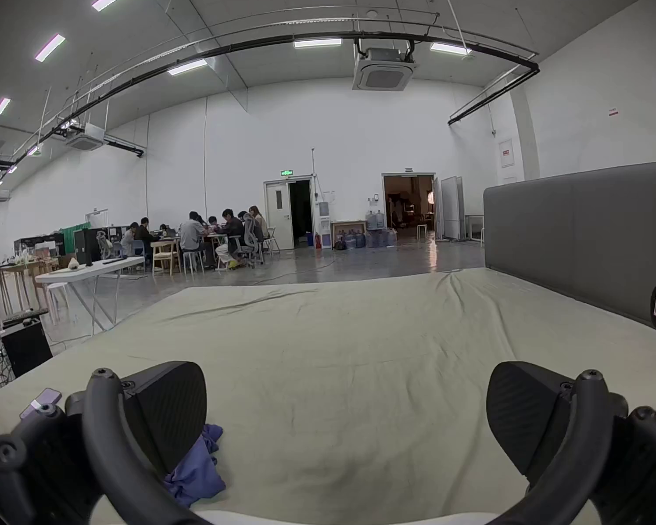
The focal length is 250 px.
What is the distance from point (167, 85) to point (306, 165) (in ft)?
16.789

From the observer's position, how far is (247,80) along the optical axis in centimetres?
594.9

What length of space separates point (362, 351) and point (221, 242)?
4837mm

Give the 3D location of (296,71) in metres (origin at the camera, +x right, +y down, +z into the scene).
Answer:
(-1.017, -5.498, 5.818)

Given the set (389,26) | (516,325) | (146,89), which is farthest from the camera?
(146,89)

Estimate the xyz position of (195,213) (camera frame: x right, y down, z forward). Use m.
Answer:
(-2.742, -0.946, 4.640)

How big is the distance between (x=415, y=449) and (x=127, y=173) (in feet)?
34.184

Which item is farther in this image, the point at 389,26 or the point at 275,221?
the point at 275,221

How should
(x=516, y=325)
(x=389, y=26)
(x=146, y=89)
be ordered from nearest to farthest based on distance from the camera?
(x=516, y=325) < (x=389, y=26) < (x=146, y=89)

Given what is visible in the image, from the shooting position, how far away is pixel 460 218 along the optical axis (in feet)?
19.930

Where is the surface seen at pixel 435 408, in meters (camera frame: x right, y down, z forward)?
(0.201, 0.289, 0.406)

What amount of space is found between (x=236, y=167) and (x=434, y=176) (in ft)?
19.759

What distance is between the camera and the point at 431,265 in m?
3.997

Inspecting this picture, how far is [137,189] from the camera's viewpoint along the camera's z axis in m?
6.900

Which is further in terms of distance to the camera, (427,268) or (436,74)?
(436,74)

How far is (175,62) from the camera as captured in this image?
2.748 metres

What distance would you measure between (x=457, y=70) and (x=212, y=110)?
781.1 cm

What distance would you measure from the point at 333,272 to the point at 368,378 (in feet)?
11.747

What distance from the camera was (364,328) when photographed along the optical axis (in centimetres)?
82.0

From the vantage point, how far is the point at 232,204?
7.033 m

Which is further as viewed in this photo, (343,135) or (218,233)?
(343,135)

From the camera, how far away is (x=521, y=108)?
16.552 feet

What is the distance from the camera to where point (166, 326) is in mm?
873
